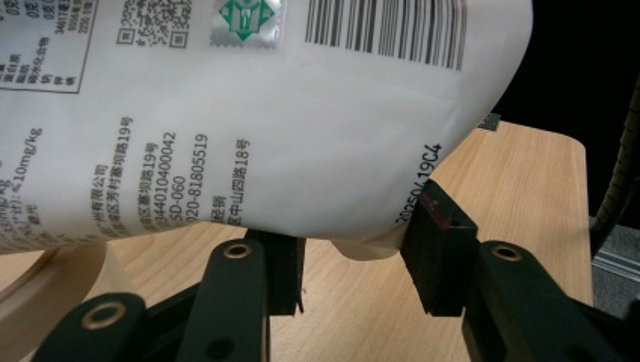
**Depth of the spot at pixel <516, 154> from the viewer?**
Estimated at 12.7 inches.

**What is the distance between the spot at pixel <261, 113> and the spot at pixel <427, 153>, measured point to point?**
I get 1.4 inches.

**If I'm looking through this camera, how far away is the spot at pixel <101, 153>?**
The camera is 2.5 inches from the spot at pixel <101, 153>.

**What is the direct line distance between the spot at pixel <153, 17> and the spot at pixel <516, 154>?**
About 13.5 inches apart.

**depth from camera for the spot at pixel <427, 153>**
Maybe 2.7 inches.

**depth of the spot at pixel <225, 193>**
2.6 inches.

**Distance of the spot at pixel <257, 95> from the lens?**
Close to 2.5 inches.

**Based on this photo, what's the distance between the spot at pixel <257, 95> and the spot at pixel <225, 193>?**
That's roughly 0.8 inches.

